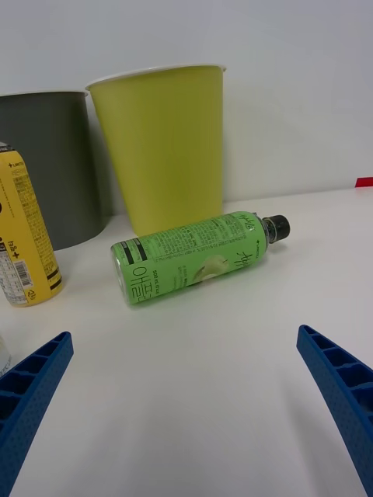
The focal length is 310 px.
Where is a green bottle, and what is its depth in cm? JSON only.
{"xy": [195, 256], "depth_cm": 30.4}
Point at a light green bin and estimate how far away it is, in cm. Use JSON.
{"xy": [167, 147], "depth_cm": 41.1}
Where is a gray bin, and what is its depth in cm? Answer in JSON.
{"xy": [46, 170], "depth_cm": 44.0}
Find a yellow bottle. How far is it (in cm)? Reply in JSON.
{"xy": [23, 234], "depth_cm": 31.2}
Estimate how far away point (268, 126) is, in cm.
56.1
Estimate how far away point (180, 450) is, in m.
0.172
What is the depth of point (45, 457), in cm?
17.9
